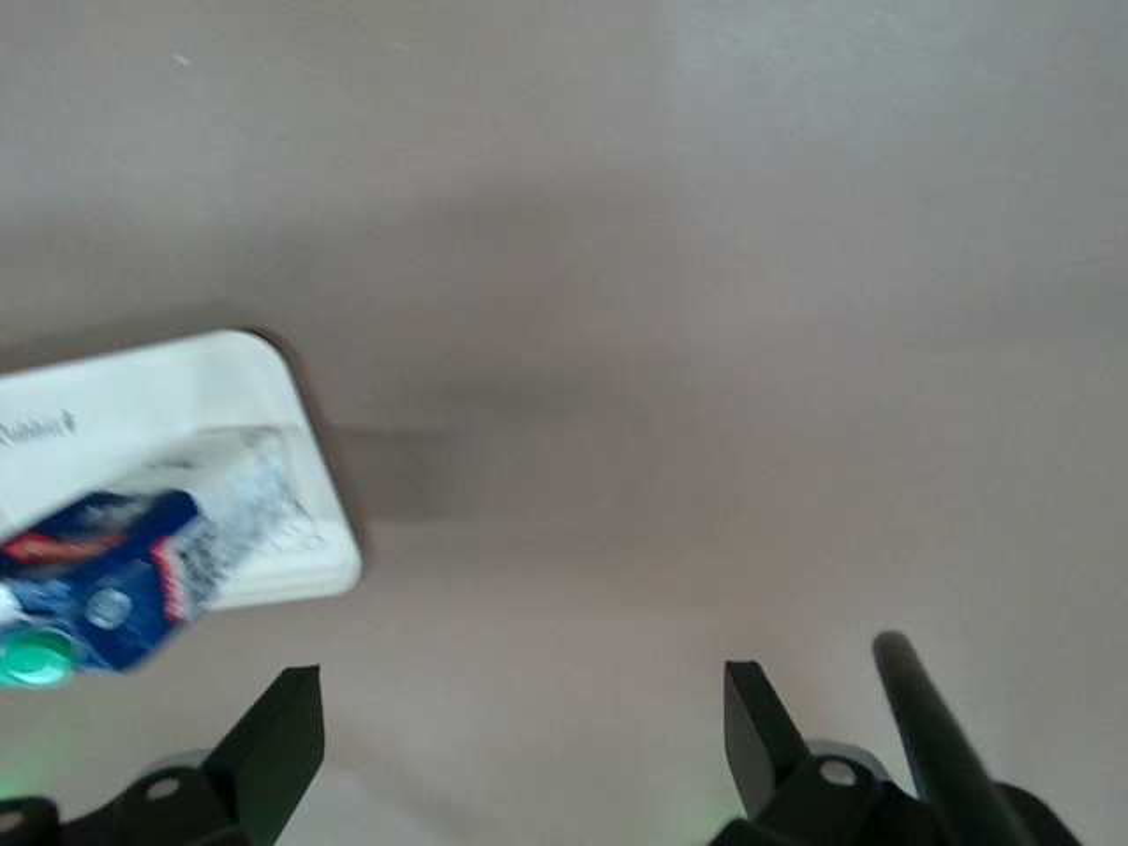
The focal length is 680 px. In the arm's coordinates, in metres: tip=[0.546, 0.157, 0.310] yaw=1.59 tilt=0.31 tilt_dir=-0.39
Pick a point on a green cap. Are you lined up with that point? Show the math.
Green cap: at (37, 660)
Going straight down, the gripper lands at: (605, 333)
Offset right in the image ≈ -0.254 m
Offset up in the image ≈ -0.105 m
Image right, in the arm's axes = (cos(yaw), sin(yaw)) = (cos(1.59), sin(1.59)) = (-0.019, 1.000)
Image up, in the arm's axes = (-sin(yaw), cos(yaw)) = (-1.000, -0.019)
Move = offset right × image right + offset up × image up = -0.254 × (-0.019, 1.000) + (-0.105) × (-1.000, -0.019) = (0.110, -0.252) m
New position = tip + move = (0.546, 0.157) + (0.110, -0.252) = (0.656, -0.095) m
Length of the move = √(0.110² + (-0.252)²) = 0.275 m
Lined up (within 0.02 m)? 0.275 ≥ 0.02, so no
